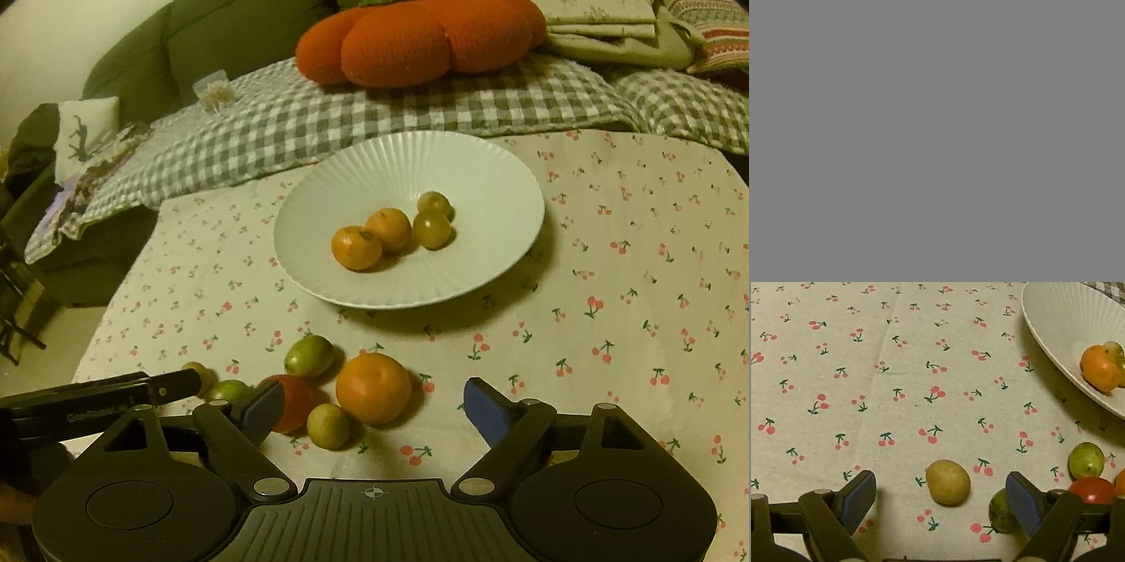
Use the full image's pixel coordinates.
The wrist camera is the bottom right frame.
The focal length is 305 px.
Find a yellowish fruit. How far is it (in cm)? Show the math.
Location: (946, 482)
Opposite edges: (928, 488), (970, 477)
Apparent size = sqrt((970 - 928)**2 + (488 - 477)**2) = 43 px
Actual size ~ 2.5 cm
Depth = focal length * actual size / apparent size = 305 * 2.5 / 43 = 17.7 cm
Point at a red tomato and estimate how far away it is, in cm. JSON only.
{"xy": [1092, 490], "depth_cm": 16.6}
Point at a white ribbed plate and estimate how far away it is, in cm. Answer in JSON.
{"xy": [1068, 310], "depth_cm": 30.9}
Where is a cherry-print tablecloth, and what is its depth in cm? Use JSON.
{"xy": [823, 359], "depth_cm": 22.9}
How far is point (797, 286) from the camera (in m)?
0.29
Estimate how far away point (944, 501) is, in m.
0.17
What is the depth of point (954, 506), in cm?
18.0
